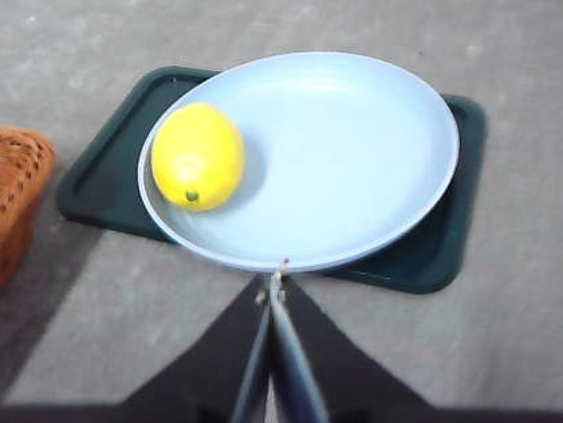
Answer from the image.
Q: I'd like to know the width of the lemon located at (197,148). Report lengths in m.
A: 0.054
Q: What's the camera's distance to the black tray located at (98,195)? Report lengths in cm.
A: 41.0
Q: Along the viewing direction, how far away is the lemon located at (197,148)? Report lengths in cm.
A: 34.7
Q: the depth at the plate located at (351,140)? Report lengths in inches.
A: 15.8
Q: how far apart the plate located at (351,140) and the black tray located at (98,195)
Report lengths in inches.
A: 6.9
